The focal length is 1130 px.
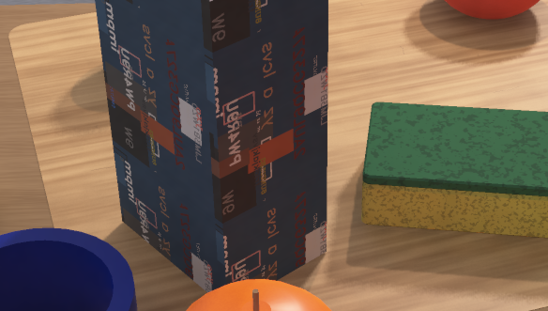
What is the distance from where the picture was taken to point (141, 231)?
23.73 inches

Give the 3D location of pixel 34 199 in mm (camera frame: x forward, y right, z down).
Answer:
(636, -136, 25)

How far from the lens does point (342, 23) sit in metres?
0.80

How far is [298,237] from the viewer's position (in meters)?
0.57

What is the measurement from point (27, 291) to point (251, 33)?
0.572ft

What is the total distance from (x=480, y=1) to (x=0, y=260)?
387mm

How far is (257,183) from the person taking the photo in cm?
53.1

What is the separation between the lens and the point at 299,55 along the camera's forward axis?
20.13 inches

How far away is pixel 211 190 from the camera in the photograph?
52.3 centimetres

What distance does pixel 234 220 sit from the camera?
0.53 meters

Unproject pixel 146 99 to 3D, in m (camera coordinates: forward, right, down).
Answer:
(0.537, -0.061, -0.027)

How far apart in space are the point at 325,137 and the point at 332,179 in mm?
99

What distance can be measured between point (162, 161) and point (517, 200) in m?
0.18

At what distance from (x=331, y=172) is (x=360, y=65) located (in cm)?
12.1

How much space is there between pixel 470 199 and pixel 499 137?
4.7 centimetres

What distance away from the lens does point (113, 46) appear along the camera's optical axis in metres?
0.54

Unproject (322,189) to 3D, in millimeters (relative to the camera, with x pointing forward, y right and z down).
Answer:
(567, 24, 17)

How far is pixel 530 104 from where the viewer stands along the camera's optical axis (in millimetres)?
705
